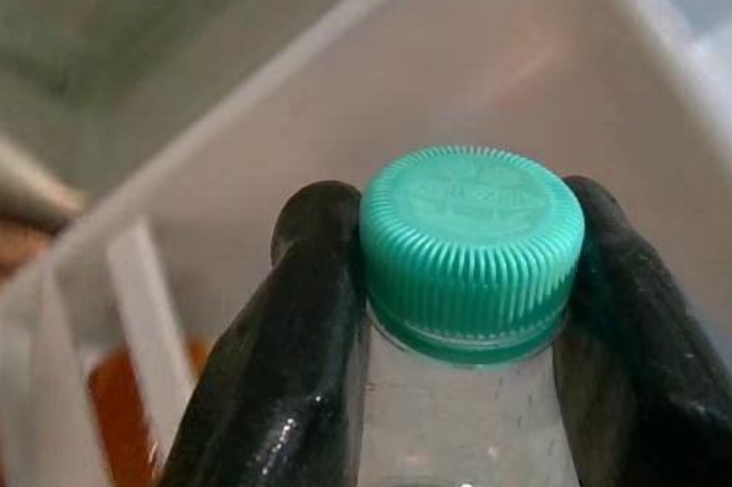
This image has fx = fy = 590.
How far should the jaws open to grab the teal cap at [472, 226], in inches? 1.1
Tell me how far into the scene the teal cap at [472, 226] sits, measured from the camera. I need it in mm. 74
